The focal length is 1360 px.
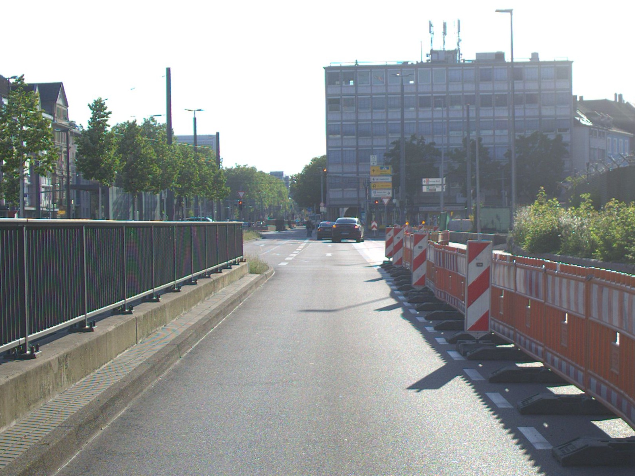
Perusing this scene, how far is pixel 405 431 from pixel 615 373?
1.59 m

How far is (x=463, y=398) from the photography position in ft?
38.1

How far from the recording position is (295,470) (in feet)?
26.8

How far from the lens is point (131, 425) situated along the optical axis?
9.96 m

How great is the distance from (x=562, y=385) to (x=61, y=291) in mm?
4635

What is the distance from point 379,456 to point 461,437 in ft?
3.57

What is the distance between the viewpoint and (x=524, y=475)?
8.08 metres

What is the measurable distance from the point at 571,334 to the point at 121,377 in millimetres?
3892

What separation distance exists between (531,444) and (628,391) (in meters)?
0.79

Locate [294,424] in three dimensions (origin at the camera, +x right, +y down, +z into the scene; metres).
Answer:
(-0.17, 1.37, 10.06)

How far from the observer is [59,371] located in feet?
32.5

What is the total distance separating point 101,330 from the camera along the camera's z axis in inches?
488

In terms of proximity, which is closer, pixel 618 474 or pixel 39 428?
pixel 618 474

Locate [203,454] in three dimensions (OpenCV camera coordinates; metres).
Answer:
(-0.73, 1.38, 8.73)

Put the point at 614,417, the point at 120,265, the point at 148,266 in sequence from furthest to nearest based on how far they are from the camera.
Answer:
the point at 148,266
the point at 120,265
the point at 614,417

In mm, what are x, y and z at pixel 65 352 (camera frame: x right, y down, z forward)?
(-1945, 878, 10543)

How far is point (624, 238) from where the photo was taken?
2413cm

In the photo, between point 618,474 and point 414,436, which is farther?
point 414,436

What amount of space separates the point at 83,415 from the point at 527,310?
6.83 m

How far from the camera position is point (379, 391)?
11954mm

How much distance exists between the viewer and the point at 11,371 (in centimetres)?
919

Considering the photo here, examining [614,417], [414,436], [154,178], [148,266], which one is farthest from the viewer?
[154,178]

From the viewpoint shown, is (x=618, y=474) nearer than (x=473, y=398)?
Yes
